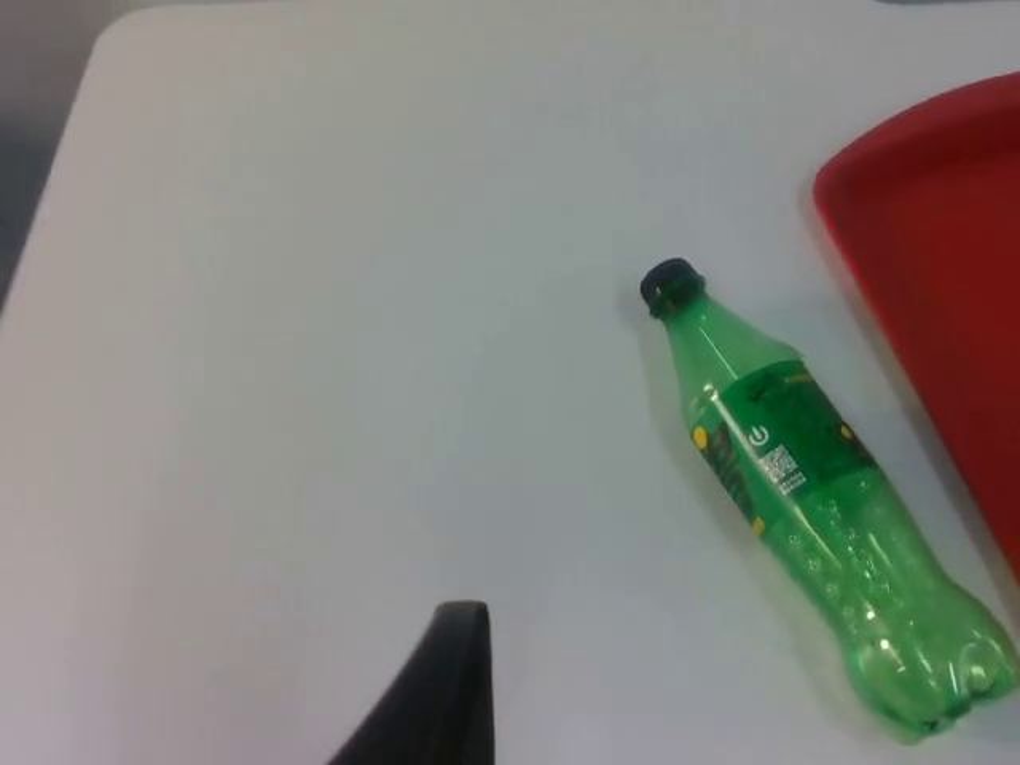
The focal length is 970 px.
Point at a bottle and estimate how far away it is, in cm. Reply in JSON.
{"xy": [926, 652], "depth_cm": 37.8}
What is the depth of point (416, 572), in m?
0.450
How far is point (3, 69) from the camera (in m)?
0.713
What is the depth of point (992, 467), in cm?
45.9
